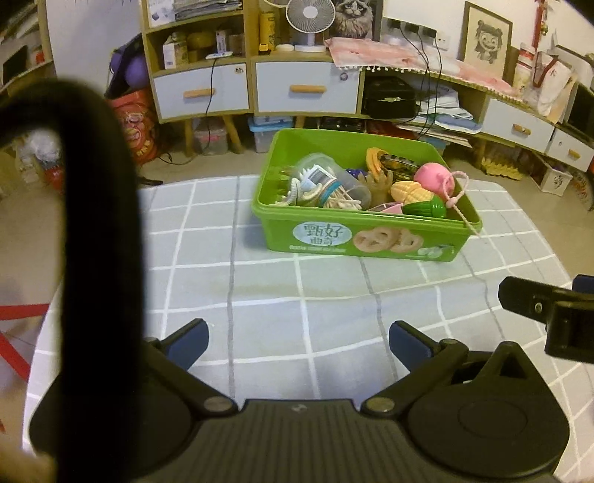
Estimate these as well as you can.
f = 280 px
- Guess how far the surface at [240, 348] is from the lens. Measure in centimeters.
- Maybe 23.7 centimeters.
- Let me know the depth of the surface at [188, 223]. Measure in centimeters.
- About 34.4 centimeters from the camera.
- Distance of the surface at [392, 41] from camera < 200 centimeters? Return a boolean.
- true
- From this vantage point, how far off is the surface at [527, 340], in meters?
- 0.225 meters or so.
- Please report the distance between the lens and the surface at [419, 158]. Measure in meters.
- The depth is 0.399 meters.
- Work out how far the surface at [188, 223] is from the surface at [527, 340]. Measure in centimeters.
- Roughly 44.9 centimeters.
